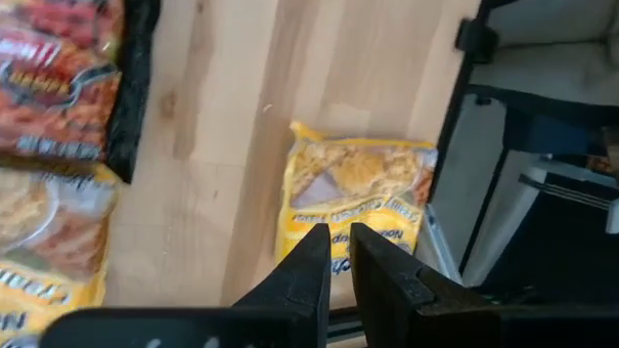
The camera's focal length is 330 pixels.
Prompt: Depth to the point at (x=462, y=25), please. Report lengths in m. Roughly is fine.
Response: 0.28 m

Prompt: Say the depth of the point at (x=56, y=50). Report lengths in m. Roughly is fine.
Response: 0.13 m

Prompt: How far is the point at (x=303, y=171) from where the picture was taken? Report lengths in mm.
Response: 216 mm

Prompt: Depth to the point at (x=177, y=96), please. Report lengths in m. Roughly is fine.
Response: 0.19 m

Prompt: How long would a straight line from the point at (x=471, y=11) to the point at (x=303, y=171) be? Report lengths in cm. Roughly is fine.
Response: 21 cm

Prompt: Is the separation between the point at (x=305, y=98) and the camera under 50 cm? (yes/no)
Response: yes

